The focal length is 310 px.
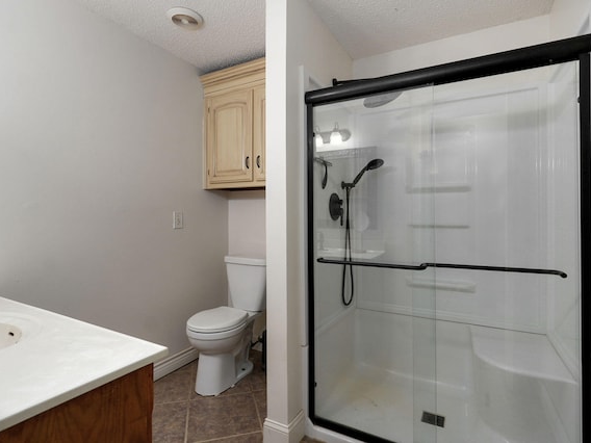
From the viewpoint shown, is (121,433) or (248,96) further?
(248,96)

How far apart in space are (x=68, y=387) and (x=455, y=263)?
6.78 ft

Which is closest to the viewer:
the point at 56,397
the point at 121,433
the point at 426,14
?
the point at 56,397

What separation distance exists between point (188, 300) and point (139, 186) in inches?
37.6

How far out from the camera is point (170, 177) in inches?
90.4

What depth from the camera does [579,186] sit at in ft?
3.83

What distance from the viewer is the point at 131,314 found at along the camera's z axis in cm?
205

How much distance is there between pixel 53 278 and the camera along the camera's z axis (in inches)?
65.8

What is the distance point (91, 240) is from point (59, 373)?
1395mm

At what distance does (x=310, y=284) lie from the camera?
1661mm

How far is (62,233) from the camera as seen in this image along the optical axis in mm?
1714

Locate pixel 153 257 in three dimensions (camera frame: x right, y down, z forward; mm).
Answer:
(-1015, 257, 2195)

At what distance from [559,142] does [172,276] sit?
250cm

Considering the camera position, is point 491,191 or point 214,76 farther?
point 214,76

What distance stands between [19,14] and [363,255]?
2.13 m

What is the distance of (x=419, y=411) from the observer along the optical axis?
1.51 m

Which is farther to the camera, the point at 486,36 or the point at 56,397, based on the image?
the point at 486,36

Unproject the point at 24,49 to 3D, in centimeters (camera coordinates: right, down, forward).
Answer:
(-137, -87, 155)

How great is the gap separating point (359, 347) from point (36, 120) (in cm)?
225

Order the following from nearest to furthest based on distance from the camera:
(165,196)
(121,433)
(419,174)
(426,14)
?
1. (121,433)
2. (419,174)
3. (426,14)
4. (165,196)

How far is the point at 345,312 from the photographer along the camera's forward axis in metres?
1.95

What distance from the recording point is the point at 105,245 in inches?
75.4

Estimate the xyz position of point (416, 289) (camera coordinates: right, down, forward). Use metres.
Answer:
(0.63, 0.36, 1.60)
